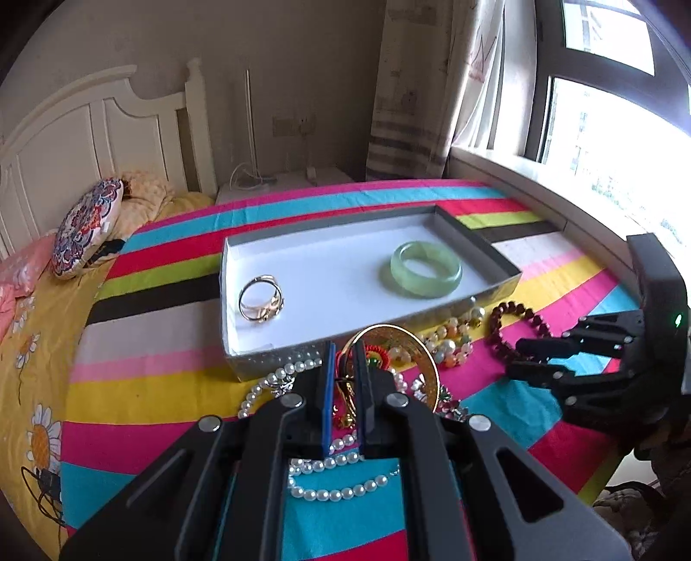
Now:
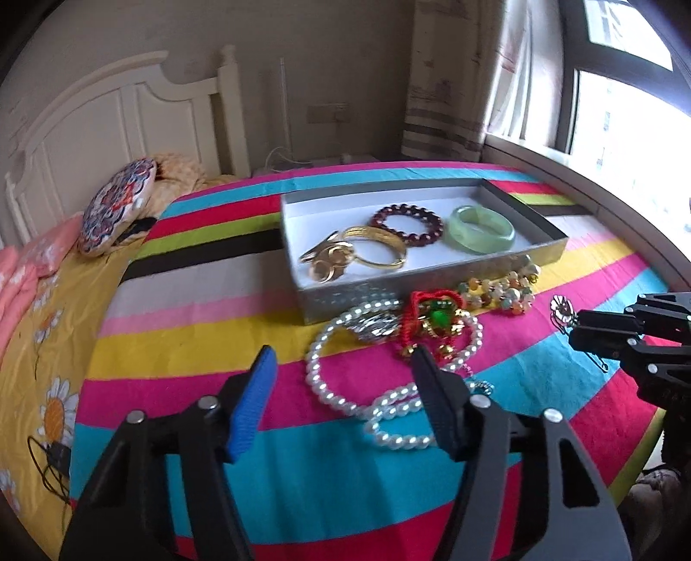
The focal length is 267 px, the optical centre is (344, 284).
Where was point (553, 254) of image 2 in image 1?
[503, 292]
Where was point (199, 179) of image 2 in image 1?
[166, 197]
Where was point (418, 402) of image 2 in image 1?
[333, 461]
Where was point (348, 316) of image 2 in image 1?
[274, 377]
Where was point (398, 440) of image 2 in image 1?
[313, 494]
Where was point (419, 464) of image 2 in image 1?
[334, 513]
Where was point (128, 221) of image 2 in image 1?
[97, 244]
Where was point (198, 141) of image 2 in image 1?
[165, 157]
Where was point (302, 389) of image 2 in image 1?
hidden
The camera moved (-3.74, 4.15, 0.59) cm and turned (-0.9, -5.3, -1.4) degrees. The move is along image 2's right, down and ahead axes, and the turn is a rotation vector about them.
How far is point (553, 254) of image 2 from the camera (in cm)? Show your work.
Match in image 1: (503, 292)
Lens distortion: too large to triangulate
Depth ~ 22.2 cm
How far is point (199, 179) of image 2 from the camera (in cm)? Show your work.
Match in image 1: (166, 197)
Lens distortion: too large to triangulate
Depth ~ 86.1 cm
